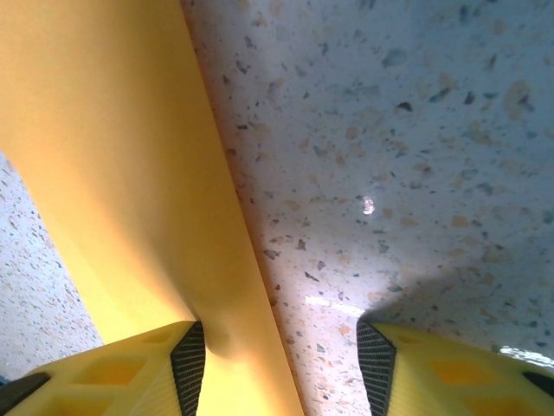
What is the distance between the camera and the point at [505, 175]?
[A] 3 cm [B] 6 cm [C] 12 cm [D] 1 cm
B
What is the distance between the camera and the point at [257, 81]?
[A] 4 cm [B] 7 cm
B
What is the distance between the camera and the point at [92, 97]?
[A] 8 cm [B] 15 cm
A
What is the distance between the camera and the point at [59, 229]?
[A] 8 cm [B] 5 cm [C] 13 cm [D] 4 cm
C
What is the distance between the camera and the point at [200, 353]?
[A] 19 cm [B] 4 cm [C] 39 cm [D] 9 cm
D
